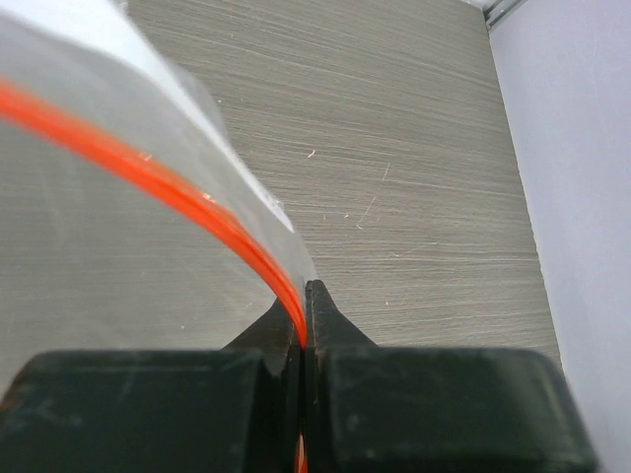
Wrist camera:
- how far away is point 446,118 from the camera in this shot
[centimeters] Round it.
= 51
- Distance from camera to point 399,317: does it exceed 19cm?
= yes
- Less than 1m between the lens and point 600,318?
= yes
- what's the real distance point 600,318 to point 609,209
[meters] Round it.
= 0.14
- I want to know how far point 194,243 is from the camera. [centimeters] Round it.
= 32
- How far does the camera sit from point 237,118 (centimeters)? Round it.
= 37
